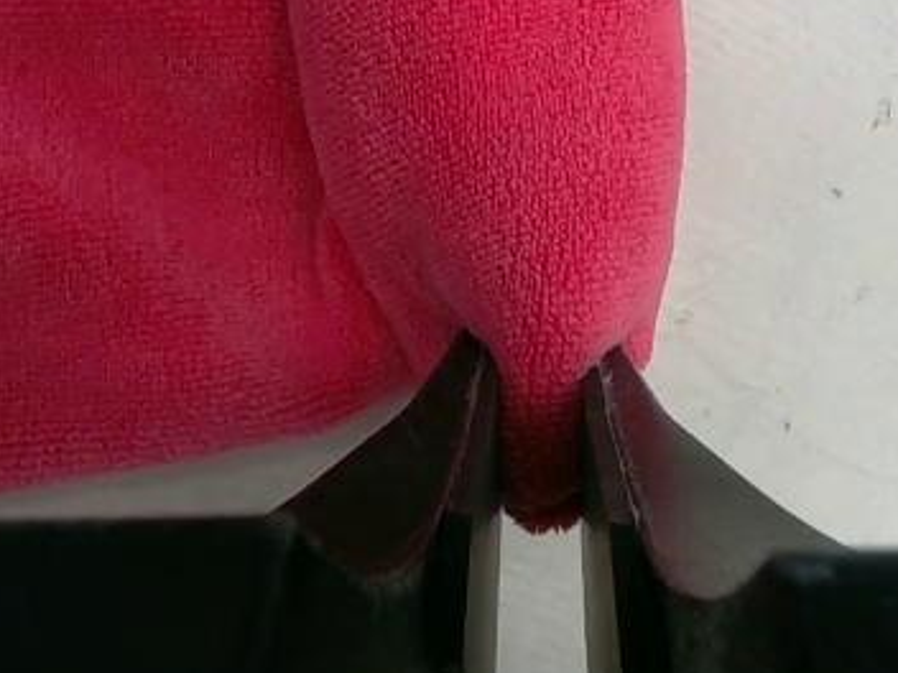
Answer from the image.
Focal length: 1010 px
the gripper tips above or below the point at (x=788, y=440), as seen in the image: above
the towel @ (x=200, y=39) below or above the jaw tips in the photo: above
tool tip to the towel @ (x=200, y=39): 3 inches
